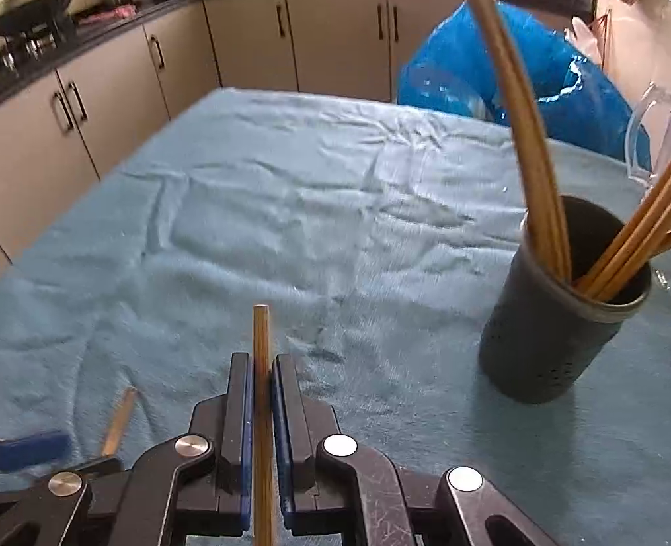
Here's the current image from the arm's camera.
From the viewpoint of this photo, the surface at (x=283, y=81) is 148.8 cm away.
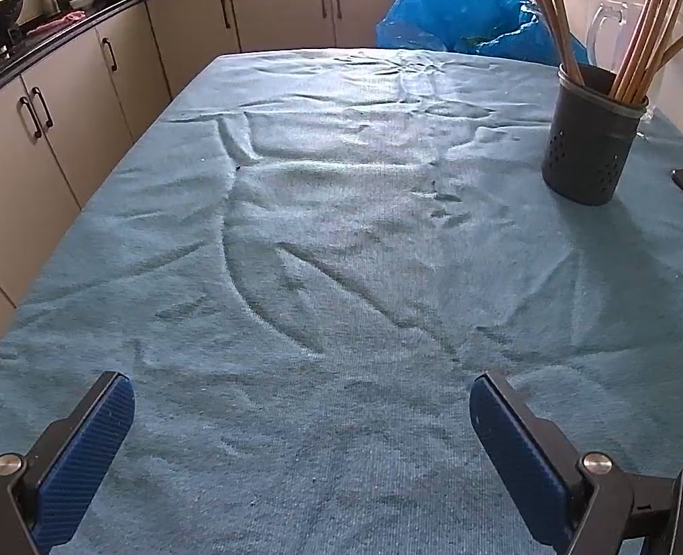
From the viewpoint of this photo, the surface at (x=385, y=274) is 26.4 cm away.
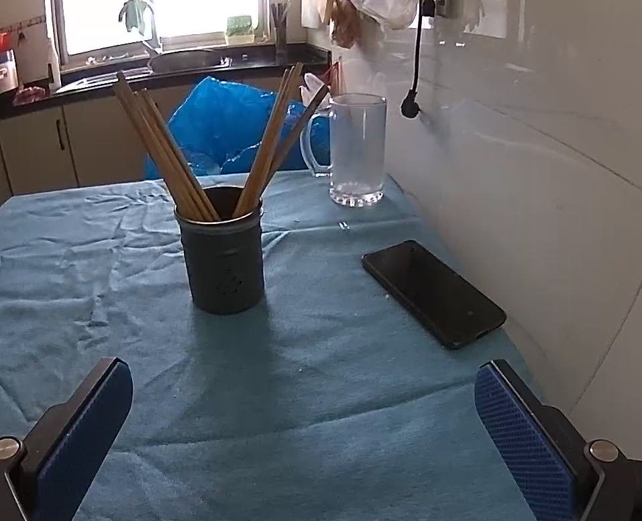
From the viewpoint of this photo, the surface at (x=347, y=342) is 36.2 cm away.
